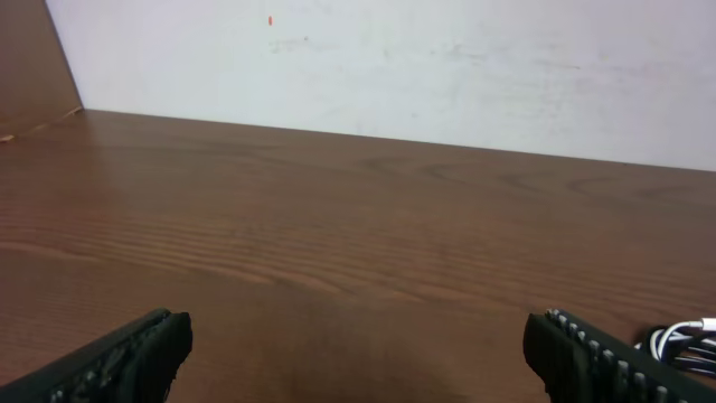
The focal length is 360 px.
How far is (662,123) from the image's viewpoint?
21.89 inches

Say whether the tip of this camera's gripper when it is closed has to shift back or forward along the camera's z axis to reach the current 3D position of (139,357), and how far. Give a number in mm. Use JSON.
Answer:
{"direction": "back", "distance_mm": 17}

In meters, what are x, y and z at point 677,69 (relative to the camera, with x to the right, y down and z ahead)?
(0.454, -0.189, 0.516)

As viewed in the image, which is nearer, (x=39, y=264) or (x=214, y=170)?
(x=39, y=264)

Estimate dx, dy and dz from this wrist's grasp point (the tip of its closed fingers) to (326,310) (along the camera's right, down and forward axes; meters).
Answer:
(-0.028, 0.056, 0.206)

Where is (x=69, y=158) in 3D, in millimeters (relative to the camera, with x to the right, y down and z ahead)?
(-397, -60, 491)

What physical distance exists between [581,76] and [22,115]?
2.737 feet

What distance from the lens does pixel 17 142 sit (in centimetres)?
51.9

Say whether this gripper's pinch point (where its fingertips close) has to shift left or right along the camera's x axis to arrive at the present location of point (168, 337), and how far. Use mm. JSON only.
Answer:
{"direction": "left", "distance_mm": 47}

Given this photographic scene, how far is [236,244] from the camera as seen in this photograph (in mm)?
363

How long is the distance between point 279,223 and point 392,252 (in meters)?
0.127

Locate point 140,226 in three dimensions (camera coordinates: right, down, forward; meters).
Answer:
(-0.230, 0.026, 0.376)

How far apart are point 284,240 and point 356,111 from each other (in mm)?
295

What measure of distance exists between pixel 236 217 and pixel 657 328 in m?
0.404

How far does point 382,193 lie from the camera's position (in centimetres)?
46.1

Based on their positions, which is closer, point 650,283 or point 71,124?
point 650,283

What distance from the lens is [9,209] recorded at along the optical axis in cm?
38.6

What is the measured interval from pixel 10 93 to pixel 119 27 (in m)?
0.178

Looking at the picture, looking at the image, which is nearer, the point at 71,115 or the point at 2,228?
the point at 2,228

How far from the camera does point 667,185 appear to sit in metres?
0.533

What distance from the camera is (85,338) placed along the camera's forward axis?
26.5 centimetres

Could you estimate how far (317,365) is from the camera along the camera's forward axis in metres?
0.259

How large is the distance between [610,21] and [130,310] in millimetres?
655

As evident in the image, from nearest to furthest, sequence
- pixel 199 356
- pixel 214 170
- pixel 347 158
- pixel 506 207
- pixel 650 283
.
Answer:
1. pixel 199 356
2. pixel 650 283
3. pixel 506 207
4. pixel 214 170
5. pixel 347 158

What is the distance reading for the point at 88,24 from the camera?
560 mm

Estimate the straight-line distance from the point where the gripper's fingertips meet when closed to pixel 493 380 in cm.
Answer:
21.0

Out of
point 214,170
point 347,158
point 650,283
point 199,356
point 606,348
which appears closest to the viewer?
point 606,348
